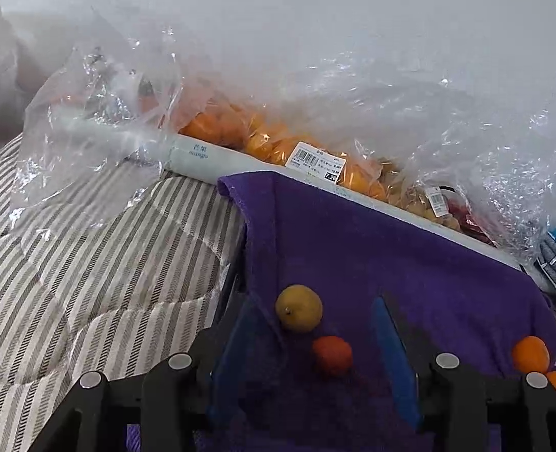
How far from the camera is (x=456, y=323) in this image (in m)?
0.227

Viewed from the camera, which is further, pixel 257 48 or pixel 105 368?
pixel 257 48

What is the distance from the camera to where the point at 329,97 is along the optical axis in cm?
34.9

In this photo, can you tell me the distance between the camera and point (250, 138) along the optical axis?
33.7cm

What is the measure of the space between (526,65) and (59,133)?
580 mm

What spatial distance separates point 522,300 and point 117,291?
14.82 inches

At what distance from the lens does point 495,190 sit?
342mm

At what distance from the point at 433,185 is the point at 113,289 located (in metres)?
0.345

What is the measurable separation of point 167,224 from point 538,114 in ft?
1.589

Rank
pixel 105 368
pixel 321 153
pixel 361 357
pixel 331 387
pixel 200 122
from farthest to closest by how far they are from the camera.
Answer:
pixel 321 153
pixel 200 122
pixel 361 357
pixel 331 387
pixel 105 368

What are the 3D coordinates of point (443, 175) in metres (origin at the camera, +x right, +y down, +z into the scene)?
(0.199, -0.062, 0.339)

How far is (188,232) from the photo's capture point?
8.93 inches

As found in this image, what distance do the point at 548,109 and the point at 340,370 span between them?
0.474m

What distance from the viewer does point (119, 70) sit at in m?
0.219

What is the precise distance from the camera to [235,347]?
0.094 metres

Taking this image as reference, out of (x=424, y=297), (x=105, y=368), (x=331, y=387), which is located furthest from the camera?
(x=424, y=297)

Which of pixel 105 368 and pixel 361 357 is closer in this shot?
pixel 105 368

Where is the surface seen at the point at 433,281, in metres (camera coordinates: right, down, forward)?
(0.142, 0.053, 0.261)

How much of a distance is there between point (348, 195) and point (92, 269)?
0.220m

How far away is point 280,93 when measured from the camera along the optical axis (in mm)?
350

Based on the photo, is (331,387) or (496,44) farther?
(496,44)

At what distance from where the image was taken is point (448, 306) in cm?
24.0

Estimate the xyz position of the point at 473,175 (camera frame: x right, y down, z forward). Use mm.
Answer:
(255, -67, 351)
